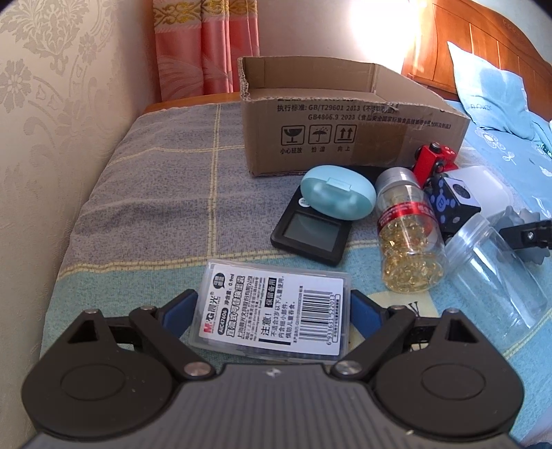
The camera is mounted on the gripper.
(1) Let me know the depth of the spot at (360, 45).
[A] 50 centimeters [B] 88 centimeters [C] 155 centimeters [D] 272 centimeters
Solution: B
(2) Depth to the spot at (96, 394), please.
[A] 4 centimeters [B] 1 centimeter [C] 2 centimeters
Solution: A
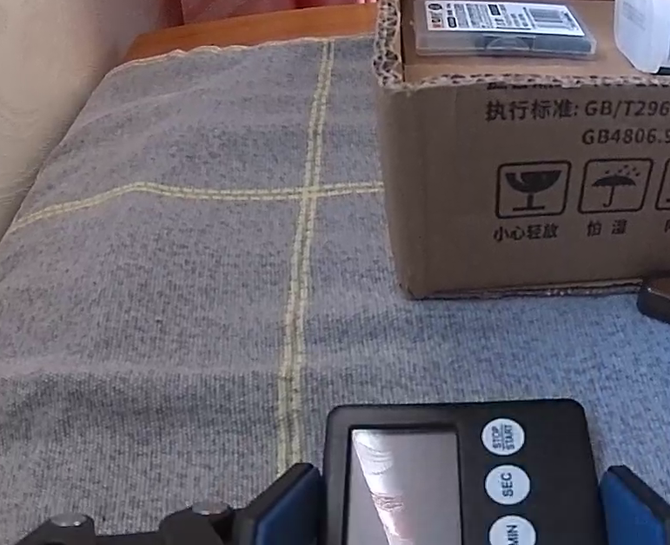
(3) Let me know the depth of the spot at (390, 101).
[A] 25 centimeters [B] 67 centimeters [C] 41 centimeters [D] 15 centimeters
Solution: D
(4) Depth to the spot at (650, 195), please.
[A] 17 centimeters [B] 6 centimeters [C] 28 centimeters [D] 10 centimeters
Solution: A
